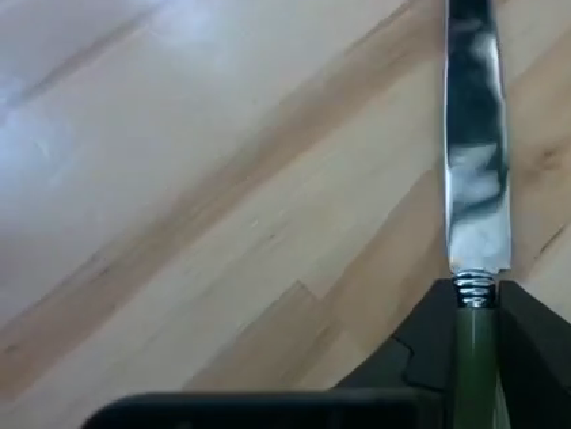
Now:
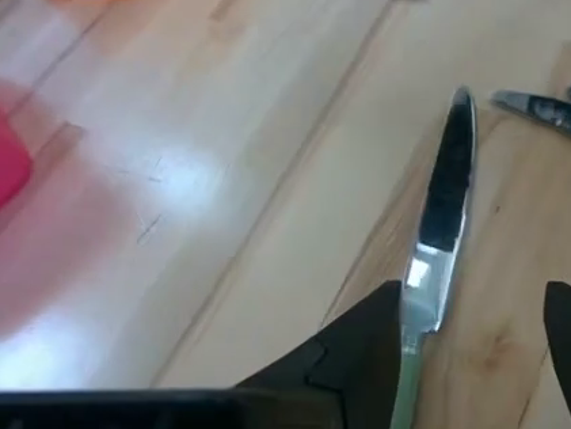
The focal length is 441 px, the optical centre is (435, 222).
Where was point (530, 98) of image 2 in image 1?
out of view
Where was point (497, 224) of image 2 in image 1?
out of view
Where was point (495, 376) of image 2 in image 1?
[531, 192]
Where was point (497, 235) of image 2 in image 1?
out of view
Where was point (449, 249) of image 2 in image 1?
moved
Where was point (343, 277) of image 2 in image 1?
[381, 21]
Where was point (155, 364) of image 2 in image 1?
[97, 33]
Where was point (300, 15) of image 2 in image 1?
out of view
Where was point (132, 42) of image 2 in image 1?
out of view
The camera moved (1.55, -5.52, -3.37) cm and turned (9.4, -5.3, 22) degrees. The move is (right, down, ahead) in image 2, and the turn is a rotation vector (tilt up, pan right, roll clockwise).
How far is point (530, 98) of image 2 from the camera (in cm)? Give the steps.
In image 1: out of view, so can't triangulate
Depth ≈ 19.6 cm
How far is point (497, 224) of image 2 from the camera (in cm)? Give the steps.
In image 1: out of view, so can't triangulate
Depth ≈ 17.8 cm
